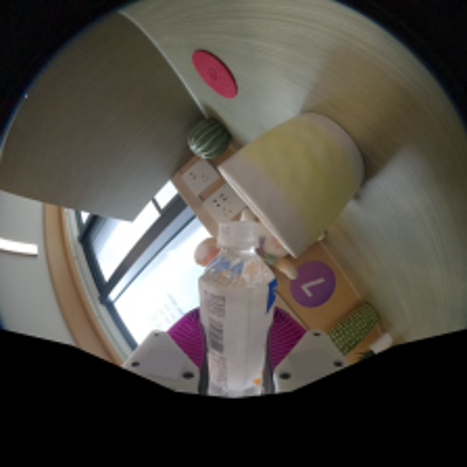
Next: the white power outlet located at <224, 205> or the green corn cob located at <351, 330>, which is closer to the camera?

the green corn cob

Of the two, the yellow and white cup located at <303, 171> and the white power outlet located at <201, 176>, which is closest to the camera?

the yellow and white cup

